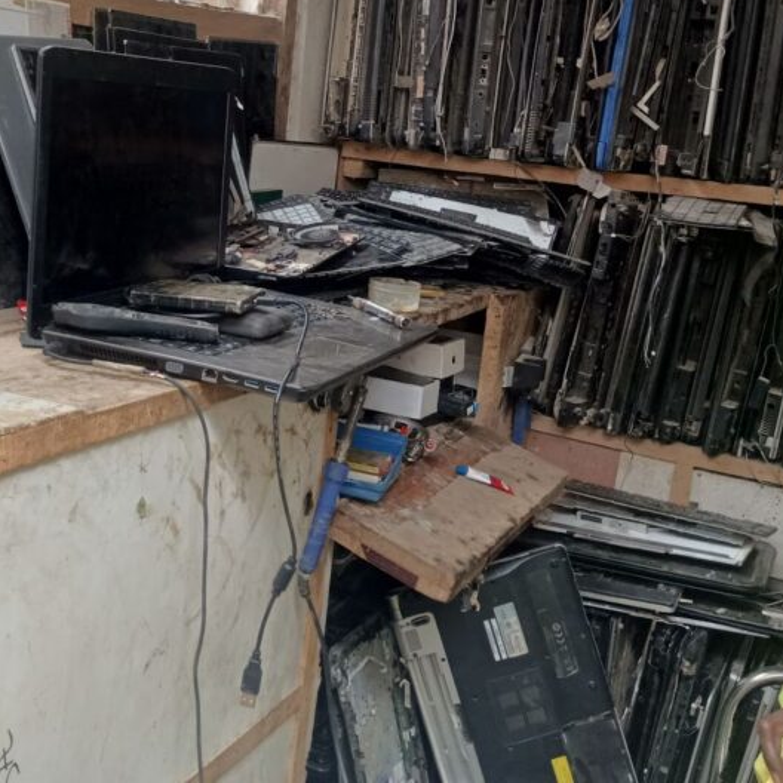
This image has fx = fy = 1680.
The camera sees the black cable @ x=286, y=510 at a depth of 183.5 centimeters.
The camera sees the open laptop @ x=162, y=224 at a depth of 190.3 centimeters.
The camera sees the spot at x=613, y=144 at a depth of 261.9 centimeters.
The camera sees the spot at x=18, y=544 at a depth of 146.8 centimeters.
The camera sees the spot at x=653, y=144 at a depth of 260.3 centimeters.
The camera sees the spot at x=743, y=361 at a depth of 255.3 centimeters.
